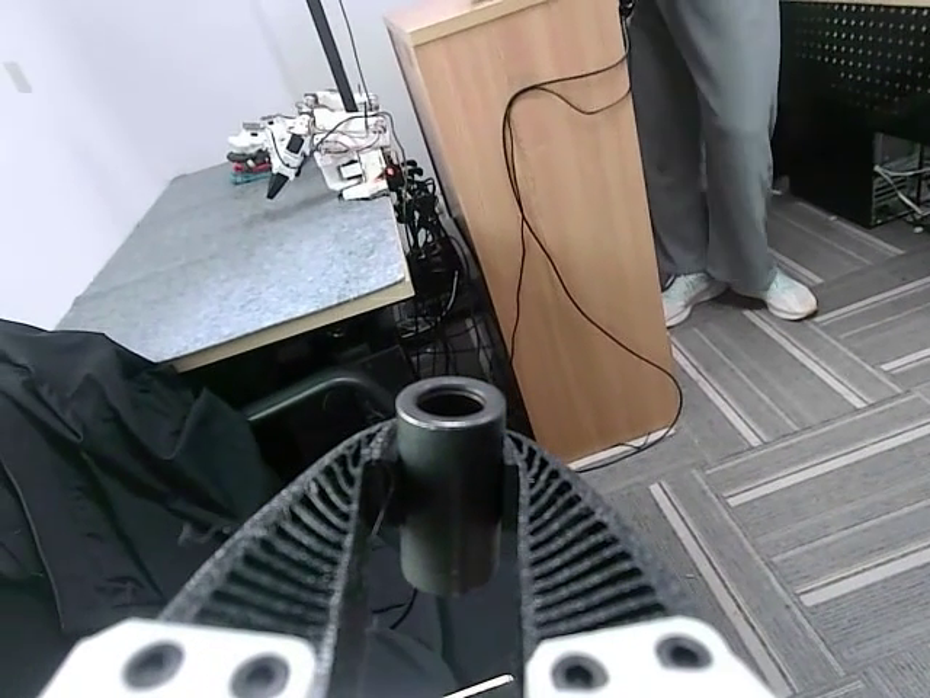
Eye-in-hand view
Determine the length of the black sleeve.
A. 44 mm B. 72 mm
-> A. 44 mm
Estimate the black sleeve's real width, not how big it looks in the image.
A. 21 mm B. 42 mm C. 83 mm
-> A. 21 mm
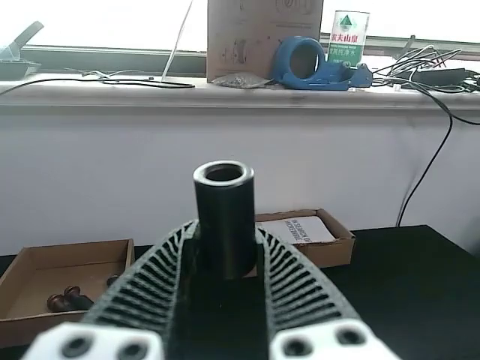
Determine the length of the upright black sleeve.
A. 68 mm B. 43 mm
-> B. 43 mm
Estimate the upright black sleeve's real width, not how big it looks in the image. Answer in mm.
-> 19 mm.
